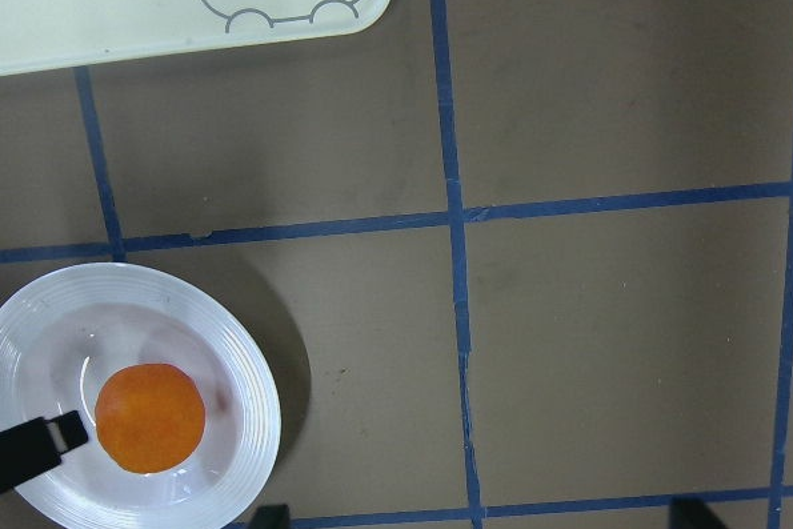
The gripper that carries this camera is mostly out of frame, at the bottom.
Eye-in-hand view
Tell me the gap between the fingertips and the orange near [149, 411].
33.8 centimeters
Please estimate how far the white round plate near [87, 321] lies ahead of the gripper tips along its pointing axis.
28.4 centimeters
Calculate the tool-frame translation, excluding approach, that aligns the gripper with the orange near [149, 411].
20.6 centimeters left, 4.9 centimeters down
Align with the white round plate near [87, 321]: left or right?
left
